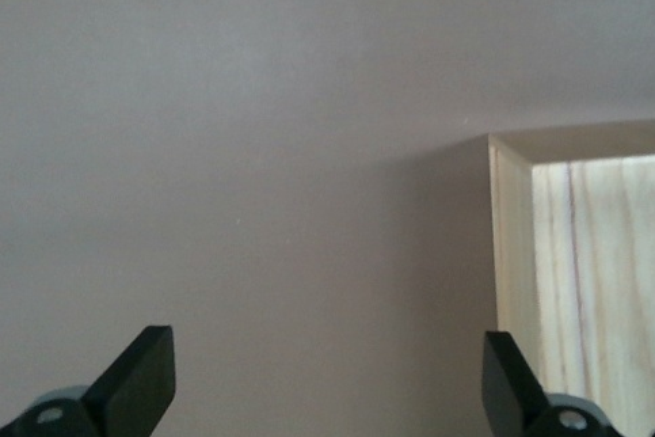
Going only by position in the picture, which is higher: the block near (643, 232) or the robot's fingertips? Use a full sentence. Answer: In the picture, the block near (643, 232) appears higher than the robot's fingertips.
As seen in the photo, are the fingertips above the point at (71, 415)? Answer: Yes.
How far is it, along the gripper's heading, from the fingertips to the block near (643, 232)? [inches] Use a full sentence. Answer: The axial distance from the jaws to the block near (643, 232) is 9.5 in.
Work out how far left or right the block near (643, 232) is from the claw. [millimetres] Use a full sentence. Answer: I need to move sideways to line up with the block near (643, 232), and the move is 228 mm to the right.
